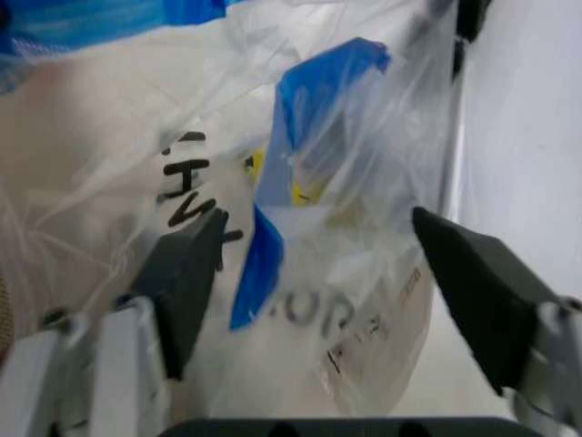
Operator: How far does point x=556, y=91 lie from the point of view of this shot?
Robot: Approximately 29.7 centimetres.
Operator: How far does point x=496, y=137 lie from the point of view of this shot?
Robot: Approximately 32.6 centimetres.
Operator: How far does point x=418, y=391 lie from the point of view of this shot?
Robot: Approximately 38.8 centimetres.
